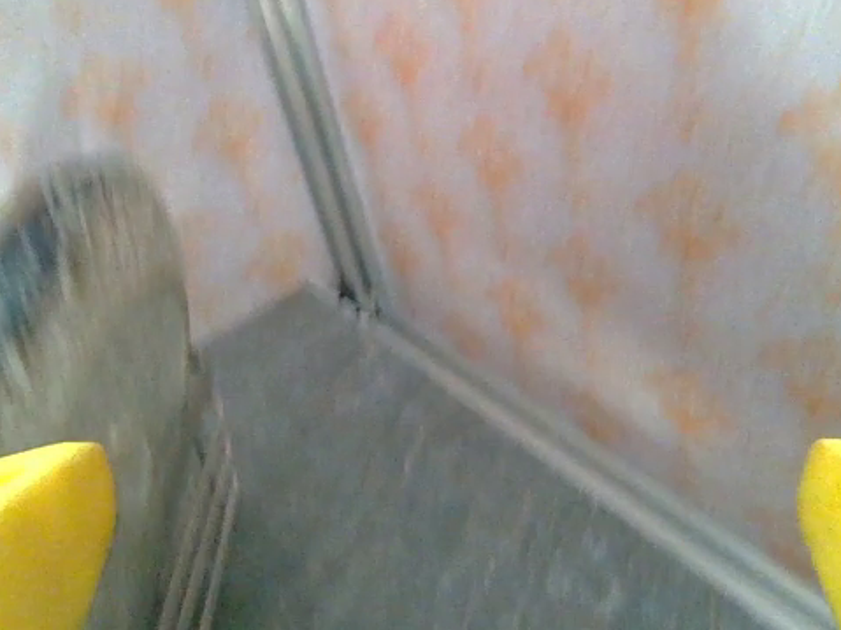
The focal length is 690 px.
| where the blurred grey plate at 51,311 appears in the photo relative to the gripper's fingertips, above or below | above |
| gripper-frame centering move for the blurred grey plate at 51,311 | left: 11.0 cm / down: 3.2 cm |
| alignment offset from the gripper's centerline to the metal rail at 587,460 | right: 8.7 cm / down: 26.7 cm |
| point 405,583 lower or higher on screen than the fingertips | lower |
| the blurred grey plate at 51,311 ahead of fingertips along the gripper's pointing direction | 8.8 cm |
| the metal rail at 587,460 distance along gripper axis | 26.5 cm |
